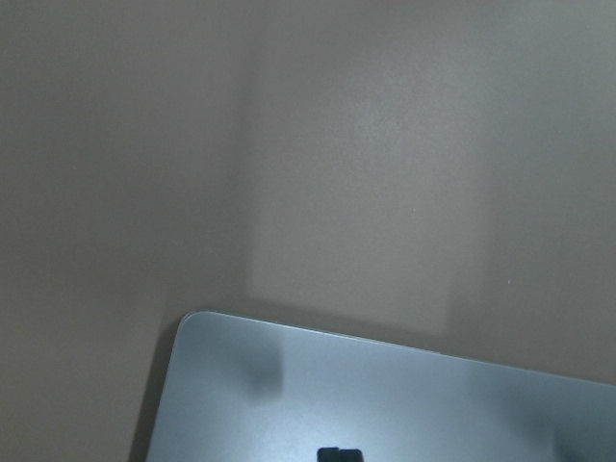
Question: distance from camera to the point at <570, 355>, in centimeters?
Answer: From the lens, the point at <570, 355> is about 25.8 centimeters away.

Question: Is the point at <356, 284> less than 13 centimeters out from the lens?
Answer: No.

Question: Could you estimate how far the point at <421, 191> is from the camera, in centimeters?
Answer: Measured from the camera, the point at <421, 191> is 23.4 centimeters away.

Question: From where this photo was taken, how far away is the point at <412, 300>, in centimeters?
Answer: From the viewpoint of this photo, the point at <412, 300> is 23.0 centimeters away.

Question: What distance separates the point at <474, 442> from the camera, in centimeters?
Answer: Measured from the camera, the point at <474, 442> is 23.1 centimeters away.

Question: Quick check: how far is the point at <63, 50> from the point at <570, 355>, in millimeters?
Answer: As the crow flies, the point at <63, 50> to the point at <570, 355> is 303 millimeters.

